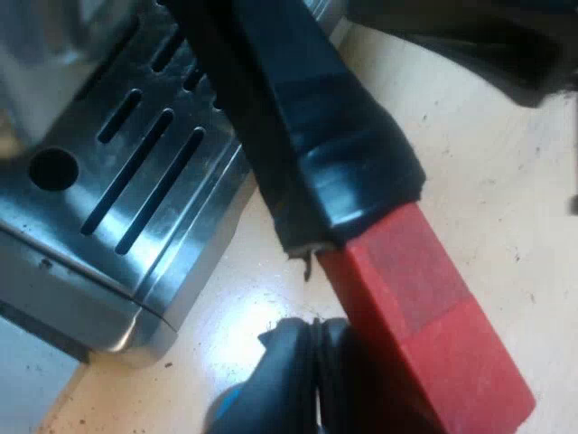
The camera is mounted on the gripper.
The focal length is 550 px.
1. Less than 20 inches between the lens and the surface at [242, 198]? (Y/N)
Y
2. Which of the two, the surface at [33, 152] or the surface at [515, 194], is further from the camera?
The surface at [515, 194]
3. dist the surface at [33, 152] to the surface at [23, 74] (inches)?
1.4 inches
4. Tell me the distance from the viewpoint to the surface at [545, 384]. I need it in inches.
13.2 inches
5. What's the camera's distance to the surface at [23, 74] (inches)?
9.2 inches
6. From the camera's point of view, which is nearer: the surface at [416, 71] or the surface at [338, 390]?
The surface at [338, 390]
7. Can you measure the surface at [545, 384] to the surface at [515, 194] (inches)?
4.8 inches
